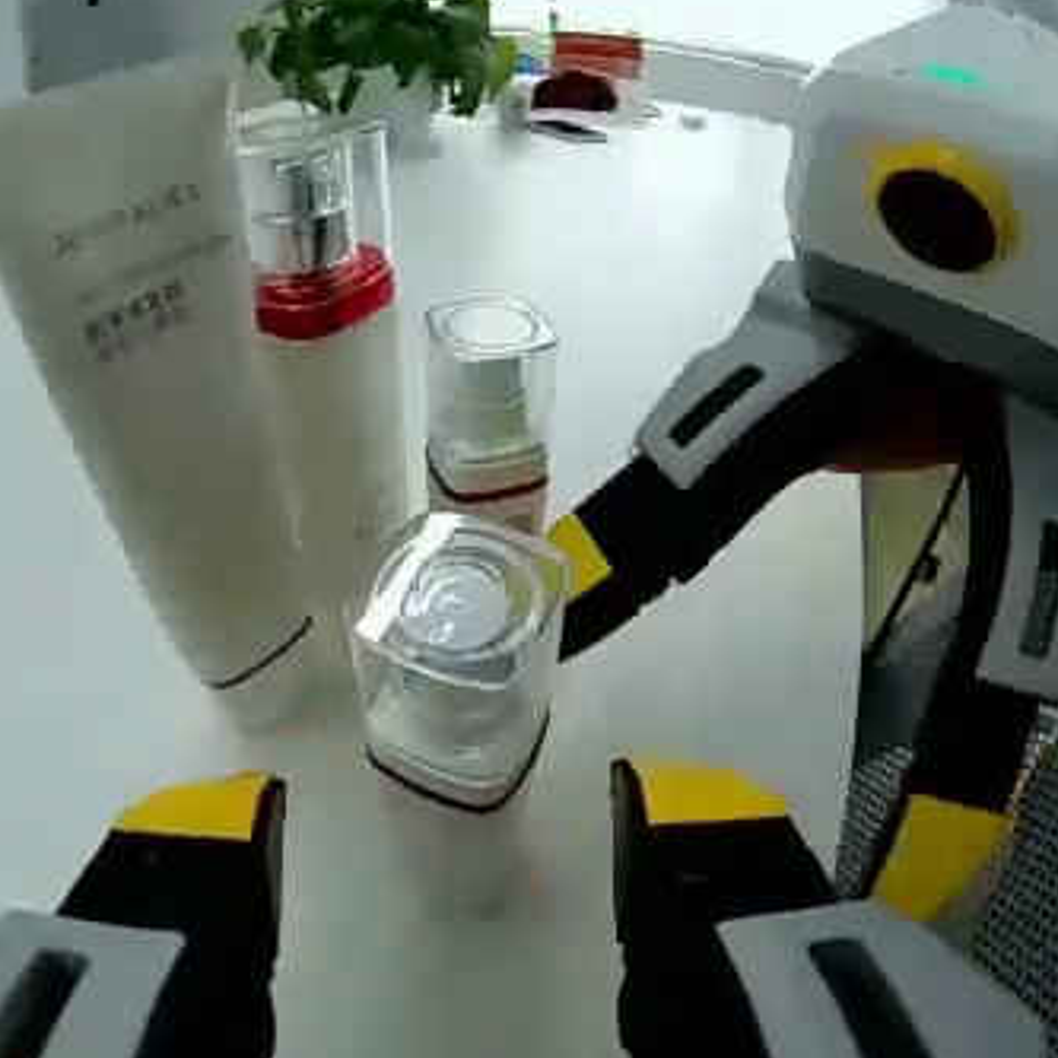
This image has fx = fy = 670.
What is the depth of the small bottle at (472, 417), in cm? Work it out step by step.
True size ~ 2.9 cm
Edge pixels: (430, 417), (548, 417)
Size in pixels = 548 - 430 = 118 px
Depth = focal length * true size / size in pixels = 670 * 2.9 / 118 = 16.5 cm
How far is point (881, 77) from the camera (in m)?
0.079
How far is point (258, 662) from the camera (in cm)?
18.3
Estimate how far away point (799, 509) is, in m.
0.285
